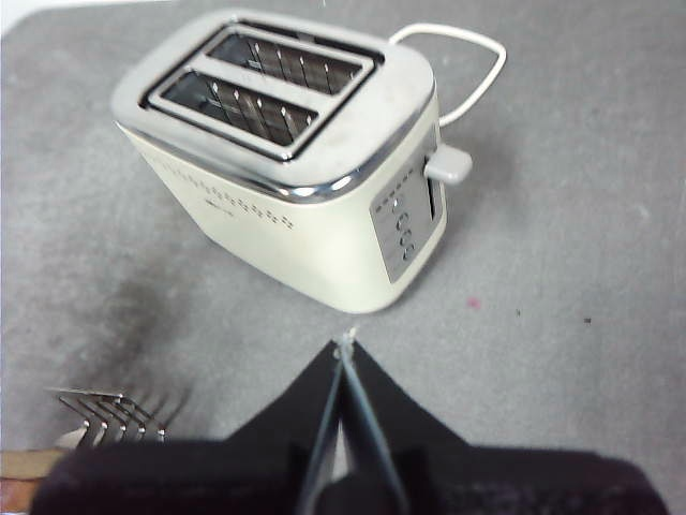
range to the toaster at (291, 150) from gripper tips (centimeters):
20.5
